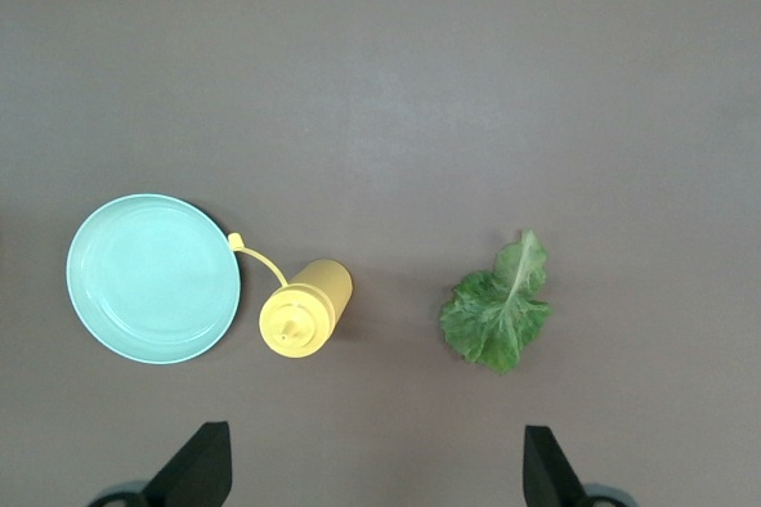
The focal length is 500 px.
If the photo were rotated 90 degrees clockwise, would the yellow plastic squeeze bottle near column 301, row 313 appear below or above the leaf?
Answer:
above
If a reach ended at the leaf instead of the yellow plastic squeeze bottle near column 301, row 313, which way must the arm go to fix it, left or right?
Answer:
left
